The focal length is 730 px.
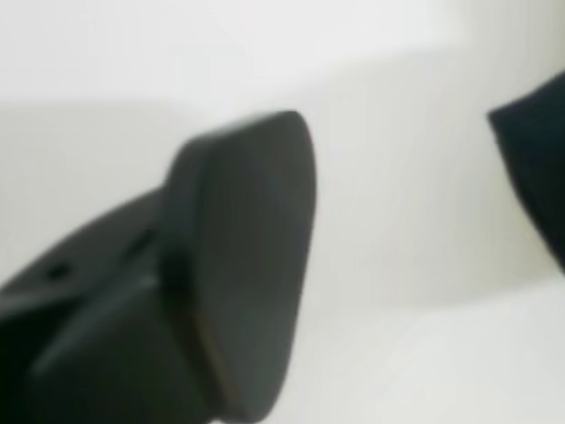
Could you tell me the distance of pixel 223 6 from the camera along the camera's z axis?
0.147 meters

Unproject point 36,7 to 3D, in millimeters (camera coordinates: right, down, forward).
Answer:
(-45, -40, 165)

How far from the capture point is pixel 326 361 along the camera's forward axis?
0.178 metres

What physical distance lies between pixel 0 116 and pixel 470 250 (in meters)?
0.104

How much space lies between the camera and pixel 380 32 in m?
0.135

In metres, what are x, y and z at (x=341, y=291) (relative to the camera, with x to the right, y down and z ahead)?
(0.013, 0.018, 0.166)

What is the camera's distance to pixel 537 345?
152mm

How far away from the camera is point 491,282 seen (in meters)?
0.149

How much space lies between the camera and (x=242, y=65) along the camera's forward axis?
151 millimetres

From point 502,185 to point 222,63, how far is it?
0.194 feet

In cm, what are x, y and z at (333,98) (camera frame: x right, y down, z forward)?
(1.0, -2.2, 14.5)

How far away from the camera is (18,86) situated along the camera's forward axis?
0.577 ft

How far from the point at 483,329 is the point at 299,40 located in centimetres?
7.1

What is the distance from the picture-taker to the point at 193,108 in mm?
160

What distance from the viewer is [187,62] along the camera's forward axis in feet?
0.510
